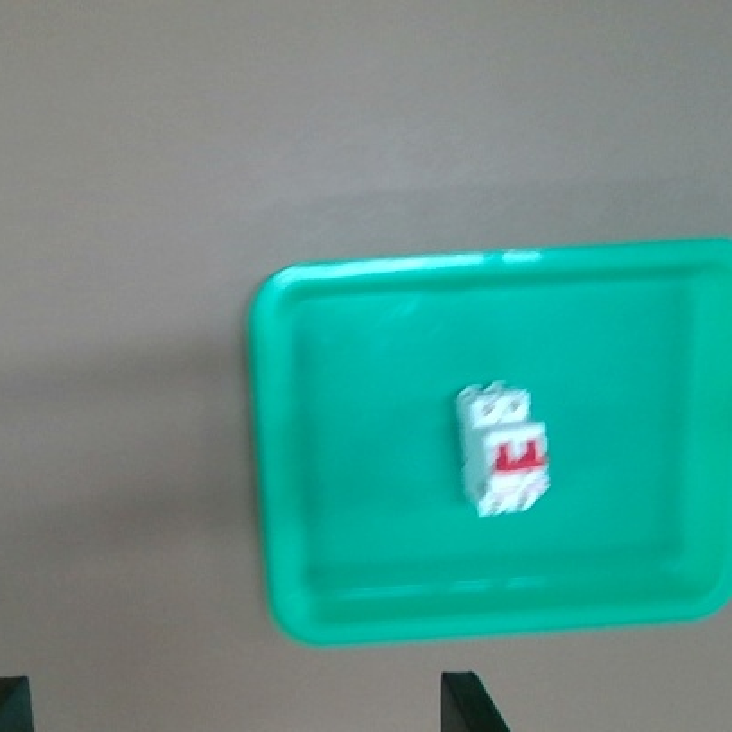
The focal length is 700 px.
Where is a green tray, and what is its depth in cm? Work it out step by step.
Pixel: (630, 341)
Edge pixels: (503, 252), (527, 630)
Span in pixels = sqrt((527 - 503)^2 + (630 - 252)^2) = 379 px
True span ≈ 25.9 cm
Distance from the camera = focal length * true span / span in pixels = 700 * 25.9 / 379 = 47.8 cm
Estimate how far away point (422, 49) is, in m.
0.431
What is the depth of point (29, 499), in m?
0.490
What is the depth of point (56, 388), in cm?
47.4
